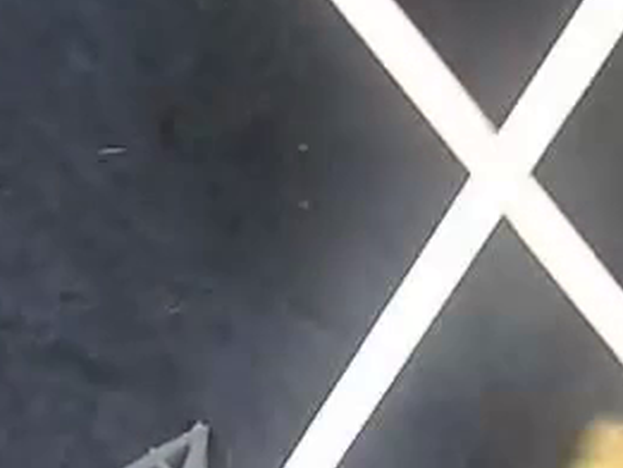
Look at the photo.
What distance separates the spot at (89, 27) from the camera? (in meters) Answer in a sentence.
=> Looking through the camera, the spot at (89, 27) is about 0.141m away.
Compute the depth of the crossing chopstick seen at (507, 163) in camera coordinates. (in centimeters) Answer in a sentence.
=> In camera coordinates, the crossing chopstick seen at (507, 163) has a depth of 13.5cm.
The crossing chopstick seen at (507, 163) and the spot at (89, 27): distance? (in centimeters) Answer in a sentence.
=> The estimated distance from the spot at (89, 27) to the crossing chopstick seen at (507, 163) is 5.6cm.
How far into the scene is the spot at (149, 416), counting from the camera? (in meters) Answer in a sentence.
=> The estimated depth of the spot at (149, 416) from the camera is 0.151m.
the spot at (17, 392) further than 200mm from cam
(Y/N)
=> N
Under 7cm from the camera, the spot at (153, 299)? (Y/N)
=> N
